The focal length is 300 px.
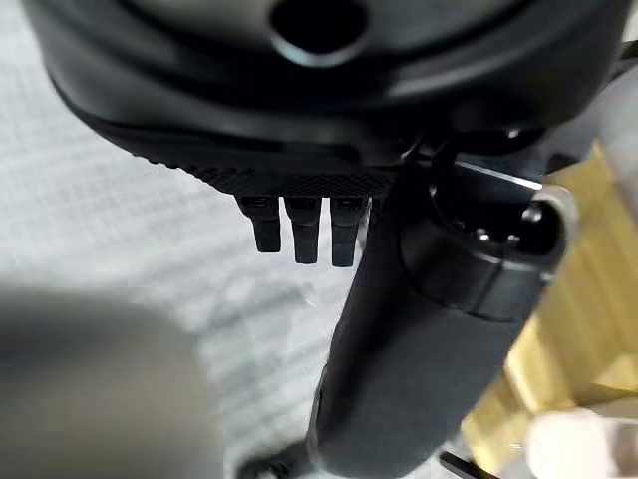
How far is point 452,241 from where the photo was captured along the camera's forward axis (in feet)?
0.177

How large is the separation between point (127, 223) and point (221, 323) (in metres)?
0.240

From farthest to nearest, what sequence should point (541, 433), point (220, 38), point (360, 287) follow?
point (541, 433)
point (360, 287)
point (220, 38)

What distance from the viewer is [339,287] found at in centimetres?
64.2

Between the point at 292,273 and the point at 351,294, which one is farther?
the point at 292,273

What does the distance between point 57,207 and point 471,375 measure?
65.9 centimetres

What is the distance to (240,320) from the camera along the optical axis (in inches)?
22.21

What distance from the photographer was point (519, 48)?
0.041 meters

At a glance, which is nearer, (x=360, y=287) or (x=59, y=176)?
(x=360, y=287)

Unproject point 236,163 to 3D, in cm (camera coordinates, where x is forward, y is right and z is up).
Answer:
(6.4, -2.1, 1.9)

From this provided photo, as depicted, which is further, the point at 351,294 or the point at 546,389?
the point at 546,389

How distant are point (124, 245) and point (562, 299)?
2.321 feet

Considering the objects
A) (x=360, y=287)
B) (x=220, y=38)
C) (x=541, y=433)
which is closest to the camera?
(x=220, y=38)

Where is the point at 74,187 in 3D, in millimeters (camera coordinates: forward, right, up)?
(510, -440, 109)

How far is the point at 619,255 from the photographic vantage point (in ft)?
1.522

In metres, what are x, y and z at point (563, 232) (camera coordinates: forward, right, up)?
(0.056, 0.042, 0.004)

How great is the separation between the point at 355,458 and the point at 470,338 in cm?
5.6

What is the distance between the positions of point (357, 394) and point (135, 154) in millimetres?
77

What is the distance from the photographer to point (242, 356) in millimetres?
557

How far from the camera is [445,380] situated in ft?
0.226

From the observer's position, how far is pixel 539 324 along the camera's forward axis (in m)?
0.429

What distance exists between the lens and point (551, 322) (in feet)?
1.431

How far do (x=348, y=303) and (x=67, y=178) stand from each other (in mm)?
642
